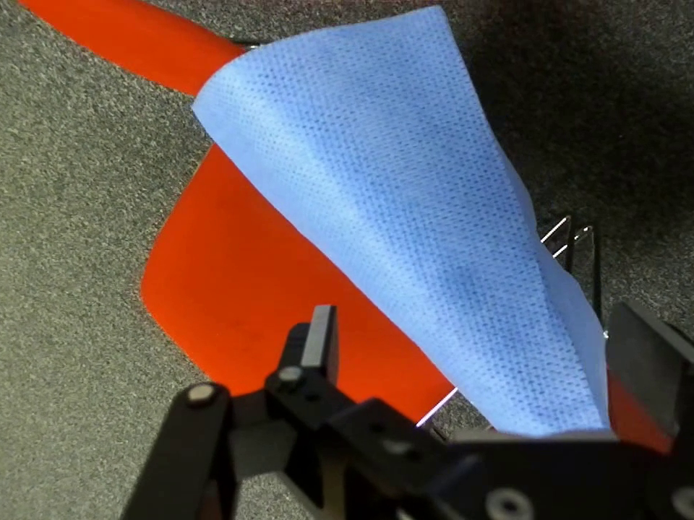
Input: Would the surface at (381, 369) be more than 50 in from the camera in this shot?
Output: Nope.
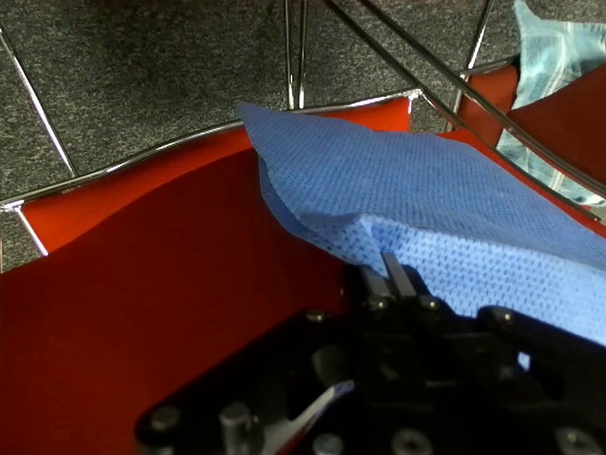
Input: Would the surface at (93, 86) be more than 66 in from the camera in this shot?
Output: Nope.
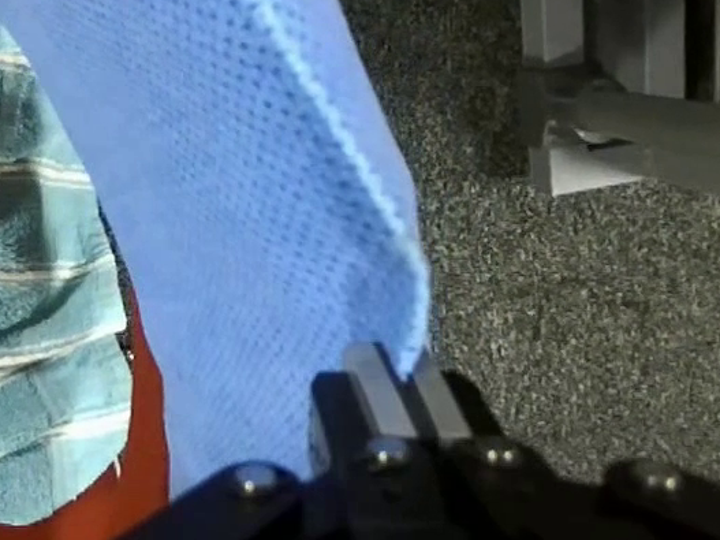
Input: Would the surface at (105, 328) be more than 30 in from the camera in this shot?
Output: Nope.
